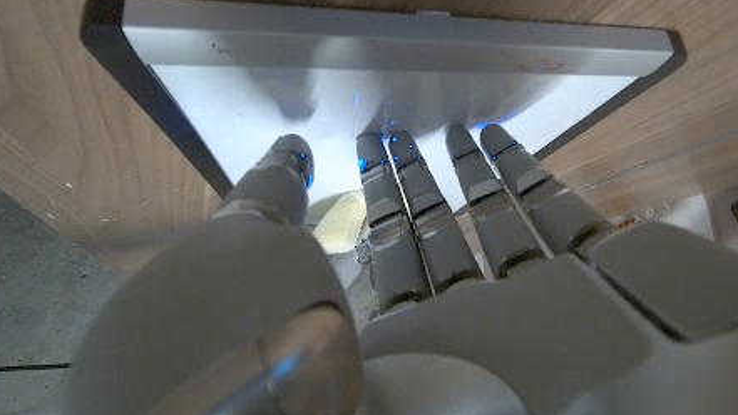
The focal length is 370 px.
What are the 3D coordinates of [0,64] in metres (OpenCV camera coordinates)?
(-0.127, -0.047, 0.144)

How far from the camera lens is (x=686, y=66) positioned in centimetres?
16.9

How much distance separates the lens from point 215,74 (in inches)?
5.24

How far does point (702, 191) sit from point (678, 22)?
47.6cm

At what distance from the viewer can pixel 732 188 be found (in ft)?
1.507

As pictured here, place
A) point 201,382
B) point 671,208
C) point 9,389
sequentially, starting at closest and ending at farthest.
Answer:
point 201,382 < point 671,208 < point 9,389

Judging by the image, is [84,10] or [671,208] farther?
[671,208]

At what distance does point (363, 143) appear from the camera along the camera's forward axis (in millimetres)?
166

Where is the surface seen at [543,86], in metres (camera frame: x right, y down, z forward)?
(0.076, -0.049, 0.152)

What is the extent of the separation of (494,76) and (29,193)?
0.301 metres

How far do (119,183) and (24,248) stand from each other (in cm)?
88.6

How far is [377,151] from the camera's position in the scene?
159 millimetres

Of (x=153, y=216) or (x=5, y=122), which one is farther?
(x=153, y=216)

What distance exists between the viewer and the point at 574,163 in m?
0.301

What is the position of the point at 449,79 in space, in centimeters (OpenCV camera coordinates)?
(3.2, -4.7, 14.3)

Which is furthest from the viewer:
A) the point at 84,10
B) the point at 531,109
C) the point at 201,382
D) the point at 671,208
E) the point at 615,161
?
the point at 671,208

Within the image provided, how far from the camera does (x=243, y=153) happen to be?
178 mm

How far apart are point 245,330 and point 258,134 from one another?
0.120 metres

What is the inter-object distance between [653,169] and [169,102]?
16.30 inches

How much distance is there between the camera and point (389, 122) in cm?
16.3

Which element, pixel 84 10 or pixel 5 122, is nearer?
pixel 84 10

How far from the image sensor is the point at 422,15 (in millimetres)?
125

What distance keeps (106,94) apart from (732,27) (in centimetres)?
27.0
